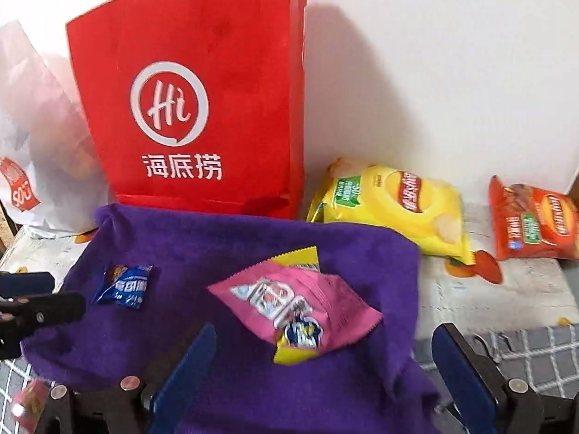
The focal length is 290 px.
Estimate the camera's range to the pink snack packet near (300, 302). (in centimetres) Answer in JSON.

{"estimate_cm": 19.4}

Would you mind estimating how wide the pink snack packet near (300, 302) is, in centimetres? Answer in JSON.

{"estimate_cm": 5.8}

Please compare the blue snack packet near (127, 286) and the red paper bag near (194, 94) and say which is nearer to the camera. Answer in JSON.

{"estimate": "red paper bag"}

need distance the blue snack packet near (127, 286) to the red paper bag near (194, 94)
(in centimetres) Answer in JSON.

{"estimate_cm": 18.9}

